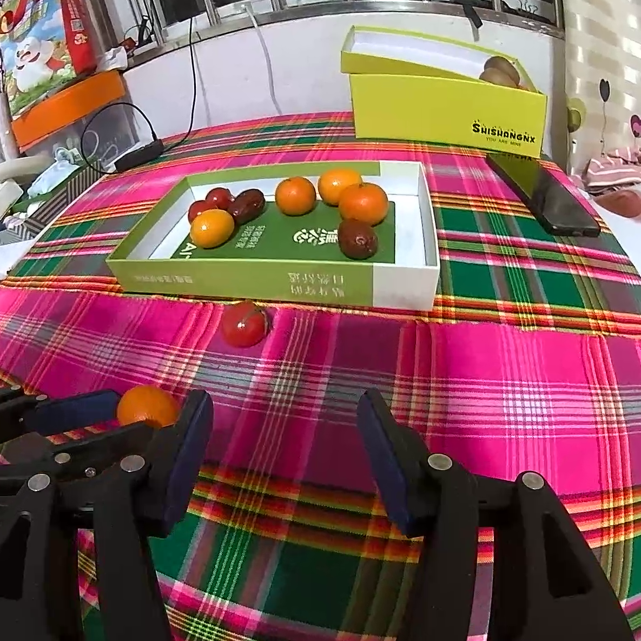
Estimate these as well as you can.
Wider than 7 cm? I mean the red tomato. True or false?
false
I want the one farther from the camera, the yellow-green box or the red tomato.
The yellow-green box is further.
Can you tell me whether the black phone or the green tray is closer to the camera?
The nearer one is the green tray.
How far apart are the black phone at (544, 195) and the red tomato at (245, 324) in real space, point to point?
Around 31.9 cm, point to point.
